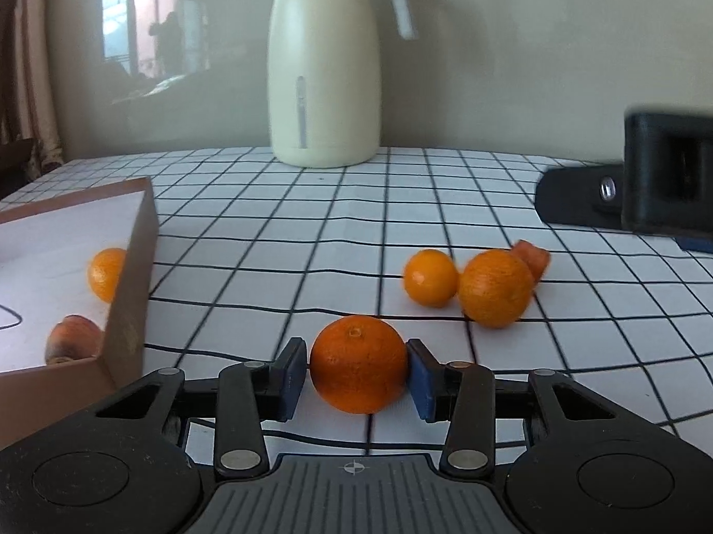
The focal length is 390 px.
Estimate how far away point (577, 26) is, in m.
0.421
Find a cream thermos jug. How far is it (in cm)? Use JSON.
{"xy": [324, 55], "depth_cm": 36.7}
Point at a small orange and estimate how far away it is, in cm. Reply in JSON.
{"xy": [359, 356], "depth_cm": 12.4}
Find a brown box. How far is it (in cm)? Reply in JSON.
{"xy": [59, 386], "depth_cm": 10.4}
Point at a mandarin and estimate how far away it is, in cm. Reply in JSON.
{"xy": [497, 284], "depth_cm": 17.6}
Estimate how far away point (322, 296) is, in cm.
22.1
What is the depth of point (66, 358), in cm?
13.2
